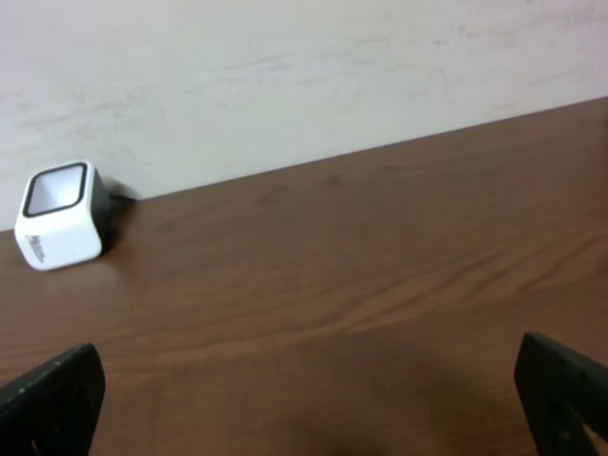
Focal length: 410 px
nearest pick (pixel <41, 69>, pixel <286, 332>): pixel <286, 332>
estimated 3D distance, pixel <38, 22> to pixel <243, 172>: 308 mm
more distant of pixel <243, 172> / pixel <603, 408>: pixel <243, 172>
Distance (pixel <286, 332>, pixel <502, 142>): 399 mm
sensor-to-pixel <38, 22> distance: 485 mm
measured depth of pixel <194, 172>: 595 mm
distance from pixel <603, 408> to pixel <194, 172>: 577 mm
